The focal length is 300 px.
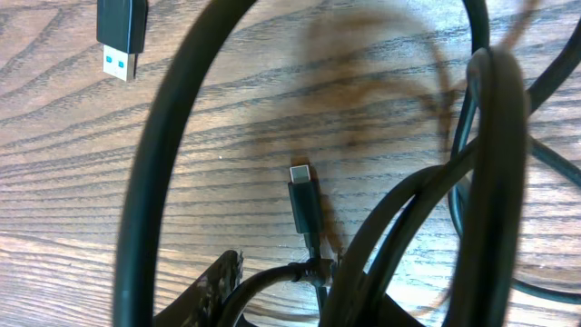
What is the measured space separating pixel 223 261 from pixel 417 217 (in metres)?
0.05

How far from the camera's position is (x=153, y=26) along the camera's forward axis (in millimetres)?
120

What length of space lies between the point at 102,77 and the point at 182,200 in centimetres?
6.7

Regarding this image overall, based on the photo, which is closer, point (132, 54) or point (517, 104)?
point (517, 104)

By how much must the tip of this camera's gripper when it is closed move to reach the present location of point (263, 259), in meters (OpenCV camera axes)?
(-0.013, 0.014, 0.052)

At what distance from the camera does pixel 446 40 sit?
9.9 cm

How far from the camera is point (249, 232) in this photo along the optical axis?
0.14 metres

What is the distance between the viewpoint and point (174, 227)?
0.15 m

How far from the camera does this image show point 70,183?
158 millimetres

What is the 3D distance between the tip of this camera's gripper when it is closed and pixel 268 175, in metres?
0.05

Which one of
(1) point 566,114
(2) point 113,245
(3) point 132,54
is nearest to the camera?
(1) point 566,114

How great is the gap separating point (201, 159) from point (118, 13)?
6.5cm

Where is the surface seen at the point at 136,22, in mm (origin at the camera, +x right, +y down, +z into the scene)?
(-61, -56, 115)

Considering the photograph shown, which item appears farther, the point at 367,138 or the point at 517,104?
the point at 367,138

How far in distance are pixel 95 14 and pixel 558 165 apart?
0.19m

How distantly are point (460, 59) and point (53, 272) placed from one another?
25.0cm

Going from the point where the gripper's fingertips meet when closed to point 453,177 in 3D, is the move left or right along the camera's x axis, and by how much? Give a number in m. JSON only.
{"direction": "right", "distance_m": 0.043}

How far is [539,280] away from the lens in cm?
12.0

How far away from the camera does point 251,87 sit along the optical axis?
0.12 metres

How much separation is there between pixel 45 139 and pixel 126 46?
0.08 metres

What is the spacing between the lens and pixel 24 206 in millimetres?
172

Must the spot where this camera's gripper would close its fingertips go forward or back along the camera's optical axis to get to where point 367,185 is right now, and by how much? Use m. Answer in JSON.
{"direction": "forward", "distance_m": 0.028}

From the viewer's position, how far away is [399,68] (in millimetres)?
105

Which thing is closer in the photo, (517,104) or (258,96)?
(517,104)

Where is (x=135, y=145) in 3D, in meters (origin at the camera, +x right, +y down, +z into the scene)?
(-0.074, -0.009, 0.140)

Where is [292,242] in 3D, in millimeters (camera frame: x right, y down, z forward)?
(1, 37, 140)

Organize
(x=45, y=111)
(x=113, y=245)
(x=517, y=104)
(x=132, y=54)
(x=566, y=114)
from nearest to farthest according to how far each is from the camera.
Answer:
(x=517, y=104) → (x=566, y=114) → (x=132, y=54) → (x=45, y=111) → (x=113, y=245)
